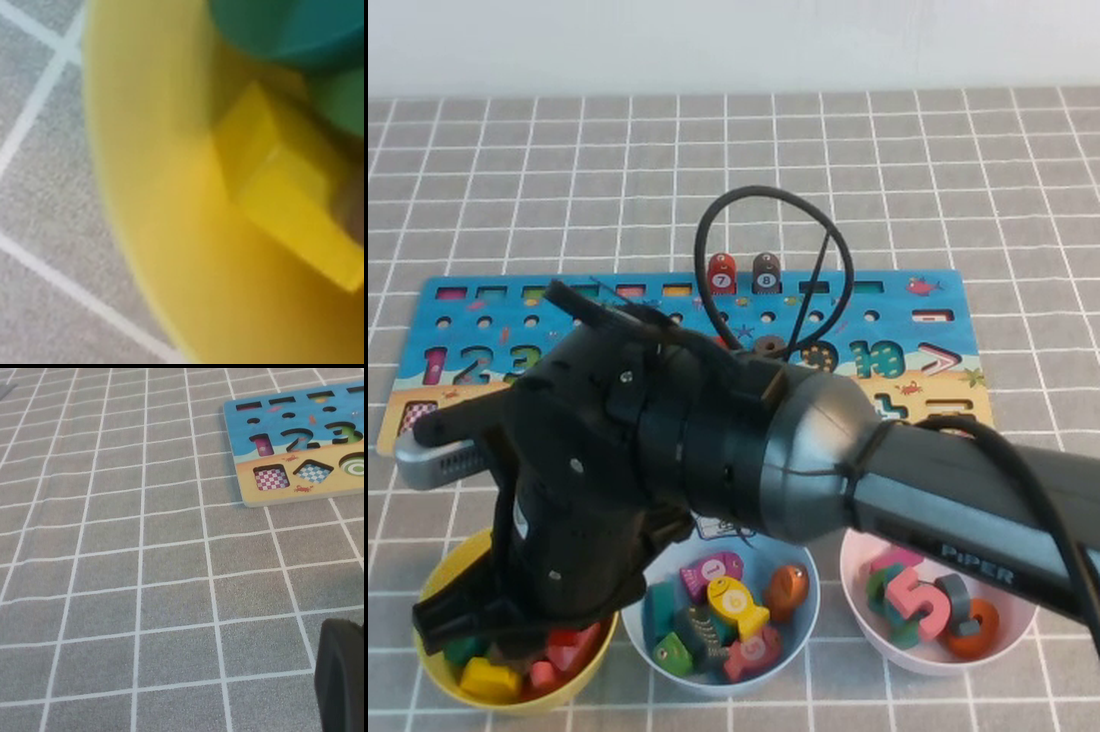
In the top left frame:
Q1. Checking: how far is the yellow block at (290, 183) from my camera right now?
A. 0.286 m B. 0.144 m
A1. B.

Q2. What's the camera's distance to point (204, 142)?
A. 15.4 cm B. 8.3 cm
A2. A.

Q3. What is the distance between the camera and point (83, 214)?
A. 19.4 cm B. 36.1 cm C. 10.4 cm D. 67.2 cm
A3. A.

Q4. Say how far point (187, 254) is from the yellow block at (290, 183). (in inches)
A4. 0.7 in

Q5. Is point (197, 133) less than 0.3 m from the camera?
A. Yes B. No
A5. A.

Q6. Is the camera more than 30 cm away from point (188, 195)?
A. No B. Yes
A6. A.

